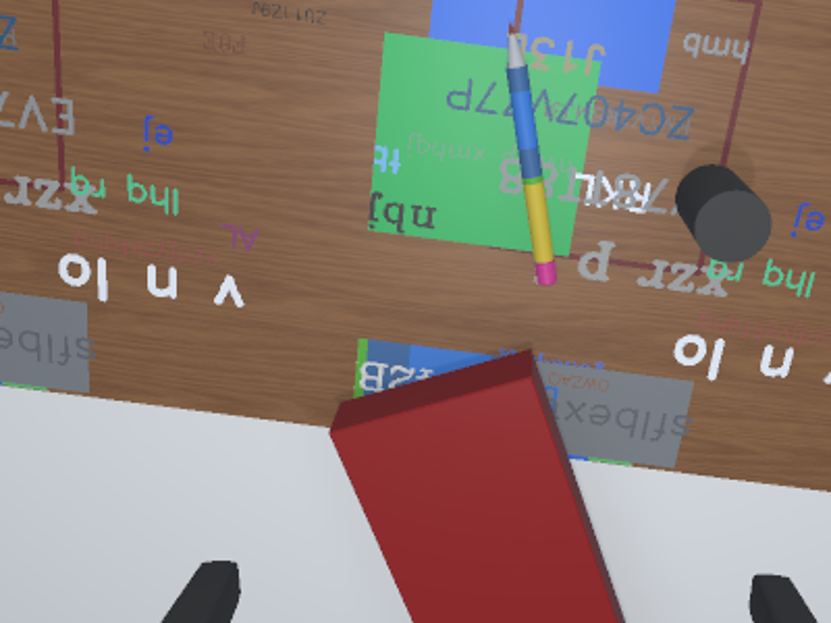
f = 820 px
Figure out whether the cylinder lies left or right of the hand.
right

I need to center on the pen. Shift left or right?
right

how far in front of the tool tip is point (x=277, y=260), along the approach
In cm, please. No need to be exact.
25 centimetres

how far the box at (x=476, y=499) from gripper fingers
In cm, please. No need to be exact.
27 centimetres

From the jaws, how far left or right is point (x=277, y=260) in cm? No need to be exact.
10 centimetres to the left

What's the left-right separation from the fingertips to point (x=763, y=314) in cm? No need to be exact.
12 centimetres to the right

Does reaching point (x=217, y=358) mean moving the hand left or right?
left

